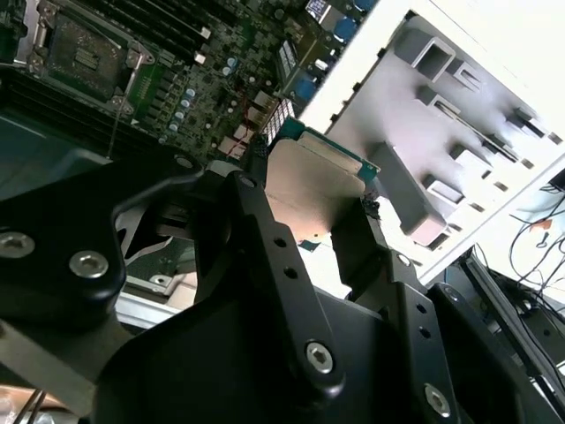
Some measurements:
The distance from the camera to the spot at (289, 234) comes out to 9.1 cm.
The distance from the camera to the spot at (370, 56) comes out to 18.6 cm.
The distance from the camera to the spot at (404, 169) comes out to 35.7 cm.
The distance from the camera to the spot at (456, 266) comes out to 126.5 cm.
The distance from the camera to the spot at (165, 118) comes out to 35.1 cm.
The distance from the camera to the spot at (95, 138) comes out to 35.6 cm.
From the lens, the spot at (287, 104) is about 29.0 cm away.
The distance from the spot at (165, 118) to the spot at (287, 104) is 13.5 cm.
